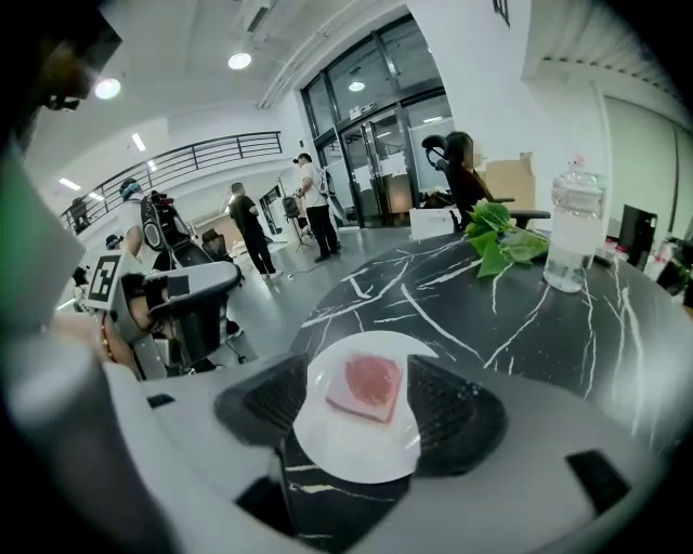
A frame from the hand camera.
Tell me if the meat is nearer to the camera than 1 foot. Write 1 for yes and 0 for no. 1
